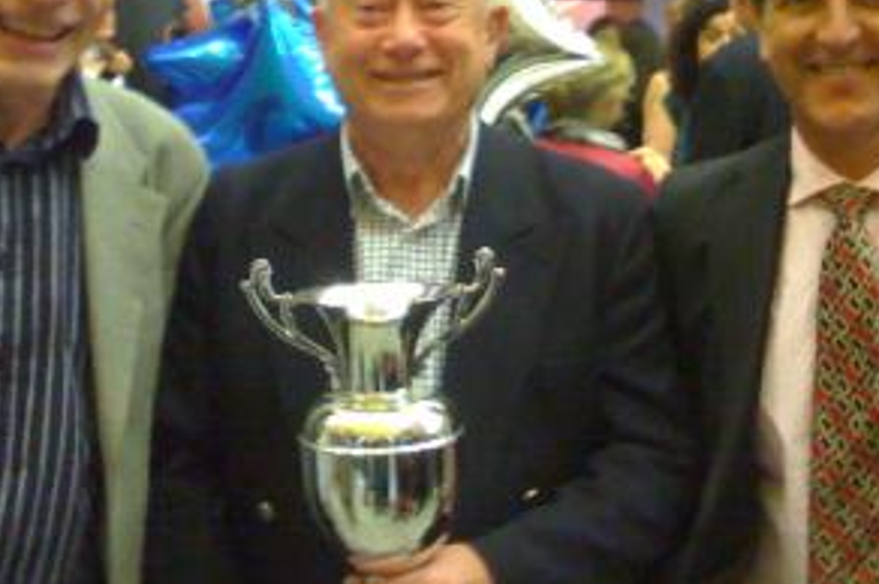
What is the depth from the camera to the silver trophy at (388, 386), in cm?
212.3
